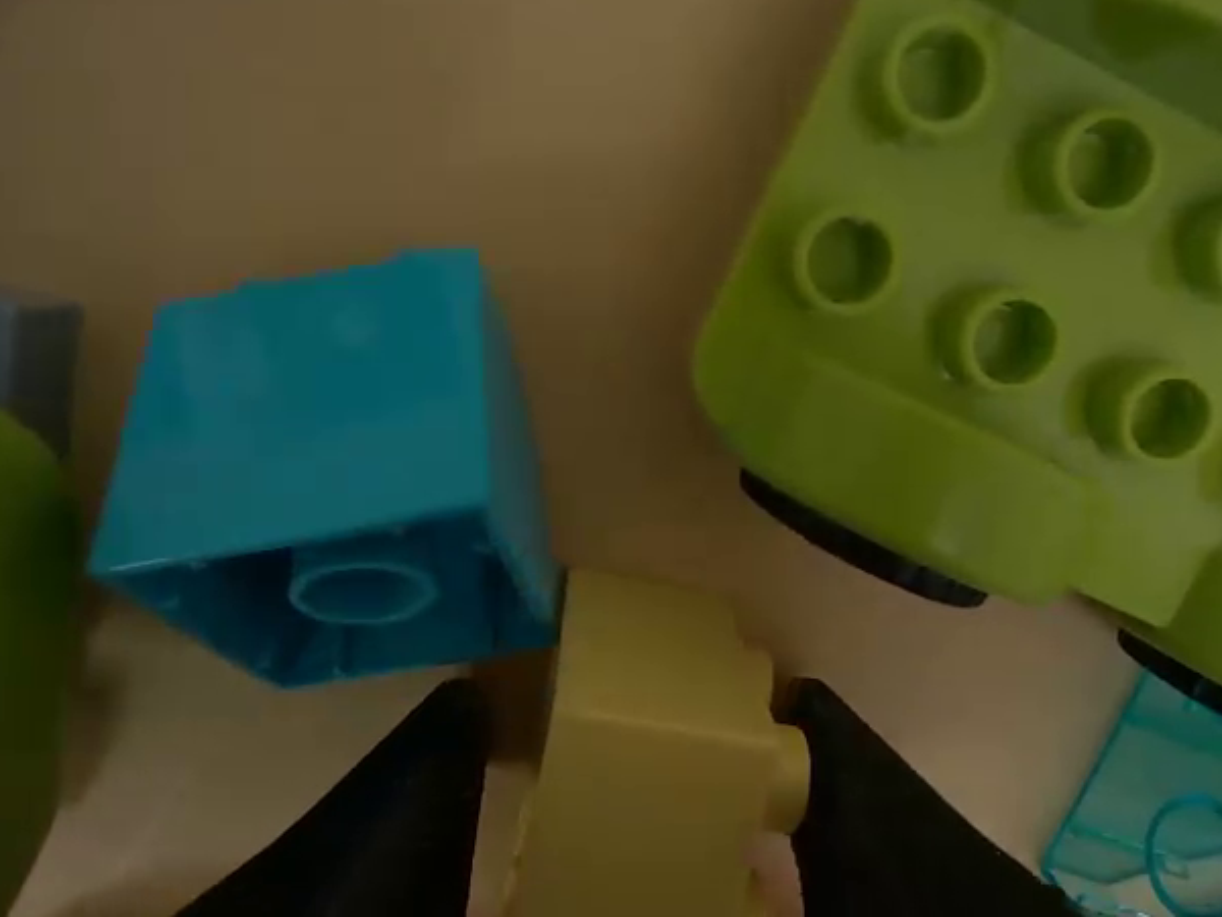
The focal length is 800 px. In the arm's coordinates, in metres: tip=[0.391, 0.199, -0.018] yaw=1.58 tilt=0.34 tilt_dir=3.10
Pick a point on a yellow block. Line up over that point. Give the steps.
Yellow block: at (650, 775)
Spot straight below the gripper: (630, 724)
Offset right in the image ≈ 0.001 m
Offset up in the image ≈ 0.006 m, after correcting for the viewing angle (in raw pixels, the point is below the landing spot)
Image right, in the arm's axes = (cos(yaw), sin(yaw)) = (cos(1.58), sin(1.58)) = (-0.009, 1.000)
Image up, in the arm's axes = (-sin(yaw), cos(yaw)) = (-1.000, -0.009)
Move = offset right × image right + offset up × image up = 0.001 × (-0.009, 1.000) + 0.006 × (-1.000, -0.009) = (-0.006, 0.001) m
Target = tip + move = (0.391, 0.199) + (-0.006, 0.001) = (0.385, 0.200) m
Distance to move = √((-0.006)² + 0.001²) = 0.006 m
Lined up to begin with (within 0.02 m)? 0.006 < 0.02, so yes
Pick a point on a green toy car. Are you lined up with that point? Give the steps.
Green toy car: at (976, 329)
Spot straight below the gripper: (630, 724)
Offset right in the image ≈ 0.029 m
Offset up in the image ≈ 0.046 m
Image right, in the arm's axes = (cos(yaw), sin(yaw)) = (cos(1.58), sin(1.58)) = (-0.009, 1.000)
Image up, in the arm's axes = (-sin(yaw), cos(yaw)) = (-1.000, -0.009)
Move = offset right × image right + offset up × image up = 0.029 × (-0.009, 1.000) + 0.046 × (-1.000, -0.009) = (-0.046, 0.029) m
Target = tip + move = (0.391, 0.199) + (-0.046, 0.029) = (0.345, 0.228) m
Distance to move = √((-0.046)² + 0.029²) = 0.054 m
Lined up (within 0.02 m)? 0.054 ≥ 0.02, so no
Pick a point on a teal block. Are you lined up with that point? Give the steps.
Teal block: at (337, 451)
Spot straight below the gripper: (630, 724)
Offset right in the image ≈ -0.024 m
Offset up in the image ≈ 0.036 m
Image right, in the arm's axes = (cos(yaw), sin(yaw)) = (cos(1.58), sin(1.58)) = (-0.009, 1.000)
Image up, in the arm's axes = (-sin(yaw), cos(yaw)) = (-1.000, -0.009)
Move = offset right × image right + offset up × image up = -0.024 × (-0.009, 1.000) + 0.036 × (-1.000, -0.009) = (-0.036, -0.024) m
Target = tip + move = (0.391, 0.199) + (-0.036, -0.024) = (0.355, 0.175) m
Distance to move = √((-0.036)² + (-0.024)²) = 0.043 m
Lined up (within 0.02 m)? 0.043 ≥ 0.02, so no
